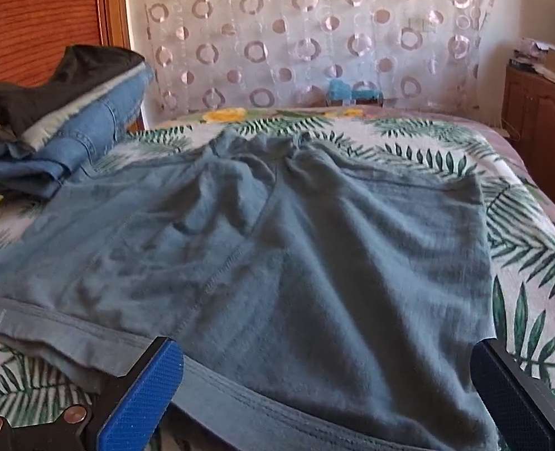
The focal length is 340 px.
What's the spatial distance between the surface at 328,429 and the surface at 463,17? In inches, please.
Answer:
84.6 inches
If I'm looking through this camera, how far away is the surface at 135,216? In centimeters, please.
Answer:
26.9 centimeters
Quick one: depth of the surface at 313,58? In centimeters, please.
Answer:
189.8 centimeters
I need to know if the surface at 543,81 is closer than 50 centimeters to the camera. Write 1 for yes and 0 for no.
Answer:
0
